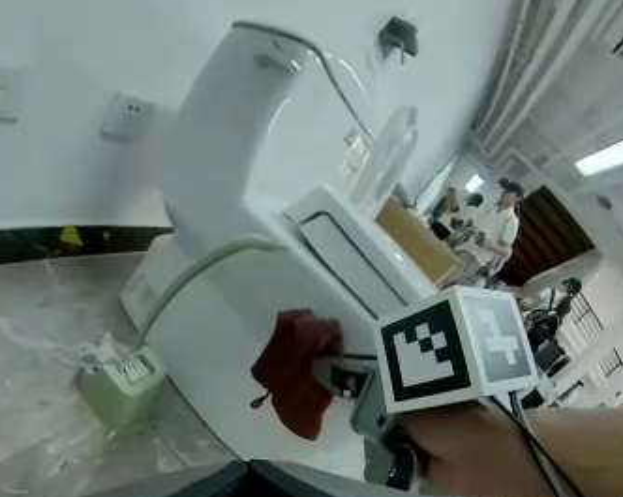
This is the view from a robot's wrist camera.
<question>Is the point at column 370, row 336 further back in the scene than the point at column 130, row 96? Answer in JSON.</question>
<answer>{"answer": false}</answer>
<question>At what distance from the camera does the point at column 288, row 413 appear (cm)? Roughly is fine. Answer in JSON.</question>
<answer>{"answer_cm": 28}</answer>
<question>I need to know: is the point at column 231, row 90 over 20 cm from the camera? Answer in JSON.</question>
<answer>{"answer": true}</answer>
<question>In this image, which is closer: the point at column 216, row 400 or the point at column 227, row 98? Answer in JSON.</question>
<answer>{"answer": "point at column 227, row 98"}</answer>
<question>What's the distance between the point at column 288, row 413 and the point at column 216, row 400 (cm)? Roughly is fine. Answer in JSON.</question>
<answer>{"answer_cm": 25}</answer>
<question>How much distance separates the camera from the point at column 278, row 436 (cm)? Roughly is fine. Answer in JSON.</question>
<answer>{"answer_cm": 43}</answer>
